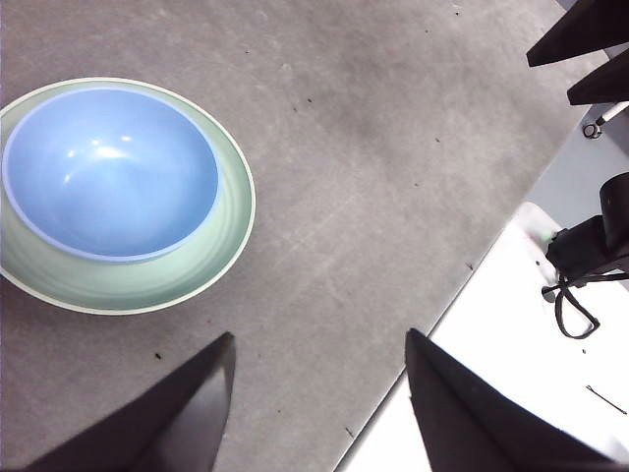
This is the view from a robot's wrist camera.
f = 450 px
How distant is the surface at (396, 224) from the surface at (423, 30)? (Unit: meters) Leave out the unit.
0.316

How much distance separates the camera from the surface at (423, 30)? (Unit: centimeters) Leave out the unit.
61.3

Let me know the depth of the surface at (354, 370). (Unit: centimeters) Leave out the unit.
37.8

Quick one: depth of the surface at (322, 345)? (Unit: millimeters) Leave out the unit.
375

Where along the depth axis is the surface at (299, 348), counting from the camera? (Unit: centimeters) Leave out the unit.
36.7

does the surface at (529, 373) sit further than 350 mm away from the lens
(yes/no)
yes

